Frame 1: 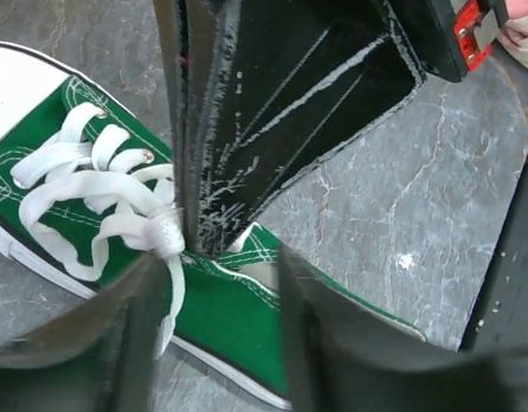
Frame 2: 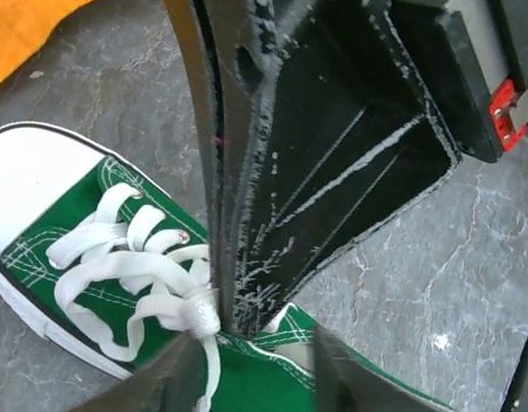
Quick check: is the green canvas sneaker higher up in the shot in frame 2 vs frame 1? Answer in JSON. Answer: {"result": "no"}
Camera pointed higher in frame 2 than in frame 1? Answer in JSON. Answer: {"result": "yes"}
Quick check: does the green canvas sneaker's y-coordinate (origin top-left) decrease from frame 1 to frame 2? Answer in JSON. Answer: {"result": "no"}
